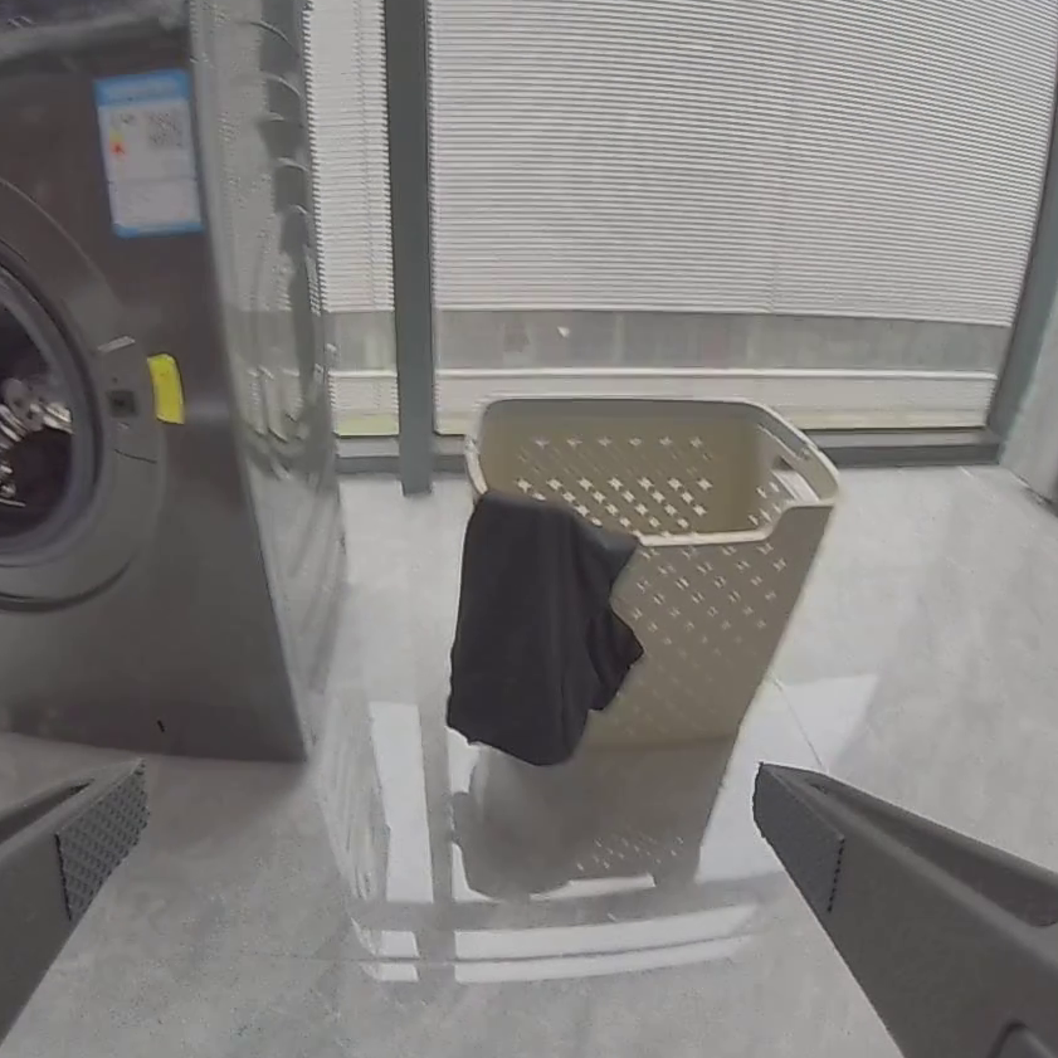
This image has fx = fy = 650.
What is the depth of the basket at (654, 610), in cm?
79.7
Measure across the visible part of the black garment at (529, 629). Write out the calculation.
Physical span: about 18.0 cm
Opposite edges: (458, 622), (638, 642)
Span in the image = sqrt((638 - 458)^2 + (642 - 622)^2) = 181 px
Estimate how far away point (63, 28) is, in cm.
35.7
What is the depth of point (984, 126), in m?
1.07
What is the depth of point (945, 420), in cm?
139.4
